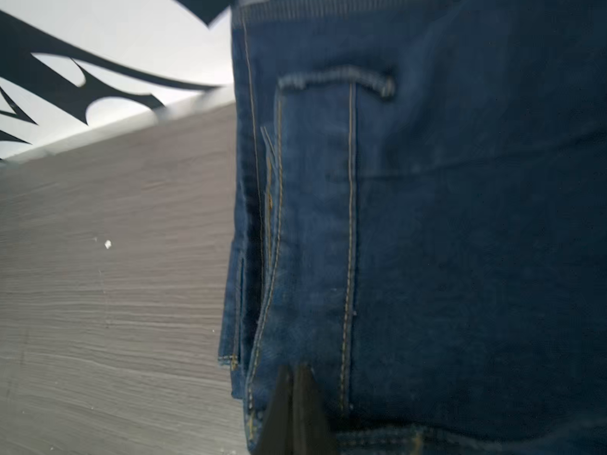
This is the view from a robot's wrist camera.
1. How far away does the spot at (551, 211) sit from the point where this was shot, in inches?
approximately 4.1 in
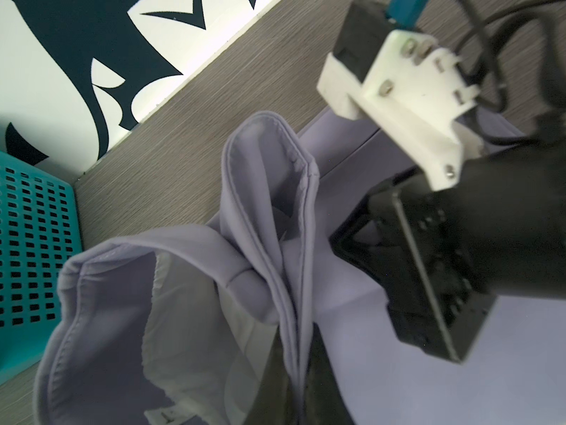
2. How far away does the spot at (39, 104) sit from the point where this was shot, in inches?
approximately 11.7 in
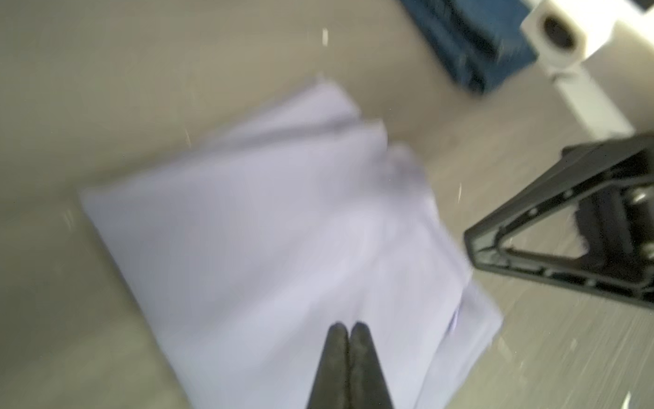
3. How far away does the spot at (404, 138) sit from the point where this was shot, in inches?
approximately 12.4 in
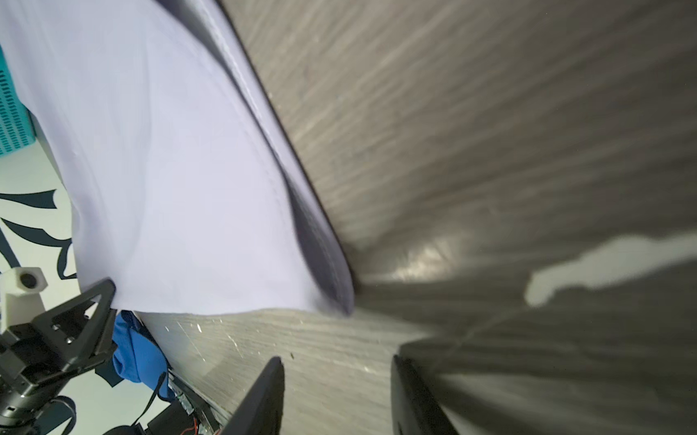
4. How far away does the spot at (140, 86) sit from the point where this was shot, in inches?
approximately 4.1 in
